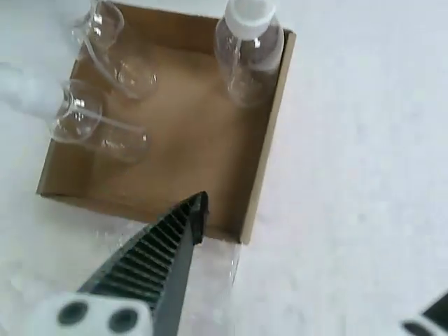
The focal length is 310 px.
the depth at the cardboard box @ 196,158? Answer in a sentence.
=> Along the camera's viewing axis, the cardboard box @ 196,158 is 0.276 meters out.
Give an estimate of the distance between pixel 390,218 and the cardboard box @ 196,158. Answer in a sentence.
=> Going straight from pixel 390,218 to the cardboard box @ 196,158 covers 0.165 meters.
How far away does pixel 43,18 sit from the point where this was shot? Answer in a sentence.
=> Pixel 43,18 appears at a camera distance of 0.319 meters.
What's the distance to pixel 362,207 from the camera position? Answer in a sentence.
=> The depth of pixel 362,207 is 0.251 meters.
What is the distance between the camera and pixel 213,276? Answer in a sentence.
=> Pixel 213,276 appears at a camera distance of 0.251 meters.
Find the distance between pixel 30,117 and the camera. Answer in a sentence.
=> Measured from the camera, pixel 30,117 is 0.296 meters away.
How far into the scene is pixel 390,218, counting from the camera? Answer in a sentence.
=> The range from the camera to pixel 390,218 is 0.248 meters.
Between pixel 213,276 and pixel 43,18, what's the distance? Answer in a sentence.
=> In the real scene, pixel 213,276 and pixel 43,18 are separated by 0.303 meters, point to point.
